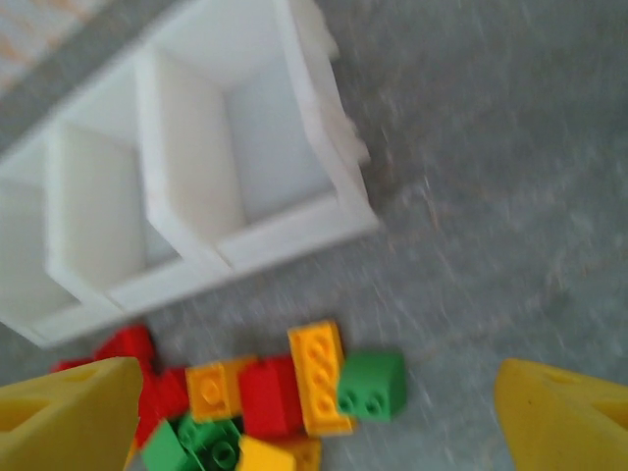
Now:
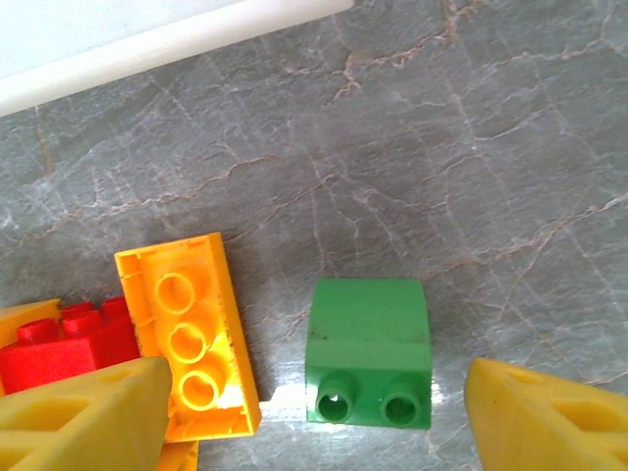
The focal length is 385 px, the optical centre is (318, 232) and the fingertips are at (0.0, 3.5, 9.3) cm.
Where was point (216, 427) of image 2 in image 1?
[333, 428]
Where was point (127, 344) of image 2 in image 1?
[292, 376]
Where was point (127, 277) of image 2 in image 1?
[293, 343]
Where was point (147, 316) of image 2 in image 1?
[301, 363]
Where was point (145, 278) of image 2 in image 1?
[301, 344]
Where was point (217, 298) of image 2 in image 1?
[333, 355]
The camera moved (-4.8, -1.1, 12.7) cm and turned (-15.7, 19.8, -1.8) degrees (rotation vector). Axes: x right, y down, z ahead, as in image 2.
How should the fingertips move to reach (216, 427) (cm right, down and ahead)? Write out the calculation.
Match in image 1: (333, 428)
Lens distortion: small
Without the rotation = (333, 428) rotated by (15.7, -19.8, 1.8) degrees = (196, 312)
Disparity in y = 312 - 427 = -115 px
Pixels from centre = 312 - 232 = 80 px
Depth = (focal length * move down - pixels from centre * move ahead) / disparity = (385 * (-1.1) - 80 * 12.7) / (-115) = (-423.5 - 1016) / (-115) = -1439.5 / (-115) = 12.5 cm
Right of the camera = (x - centre x) * depth / focal length = (216 - 318) * 12.5 / 385 = -3.3 cm
Down from the camera = (y - centre y) * depth / focal length = (427 - 232) * 12.5 / 385 = 6.3 cm
From the fingertips = (right, down, depth) - fingertips = (-3.3, 6.3, 12.5) - (0.0, 3.5, 9.3) = (-3.3, 2.8, 3.2) cm
Would the fingertips close on that exact spot? no
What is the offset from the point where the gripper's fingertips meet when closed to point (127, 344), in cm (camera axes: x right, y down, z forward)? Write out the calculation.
Match in image 1: (292, 376)
Lens distortion: small
Without the rotation = (292, 376) rotated by (15.7, -19.8, 1.8) degrees = (152, 268)
Disparity in y = 268 - 344 = -76 px
Pixels from centre = 268 - 232 = 36 px
Depth = (focal length * move down - pixels from centre * move ahead) / disparity = (385 * (-1.1) - 36 * 12.7) / (-76) = (-423.5 - 457.2) / (-76) = -880.7 / (-76) = 11.6 cm
Right of the camera = (x - centre x) * depth / focal length = (127 - 318) * 11.6 / 385 = -5.8 cm
Down from the camera = (y - centre y) * depth / focal length = (344 - 232) * 11.6 / 385 = 3.4 cm
From the fingertips = (right, down, depth) - fingertips = (-5.8, 3.4, 11.6) - (0.0, 3.5, 9.3) = (-5.8, -0.1, 2.3) cm
Would the fingertips close on that exact spot? no
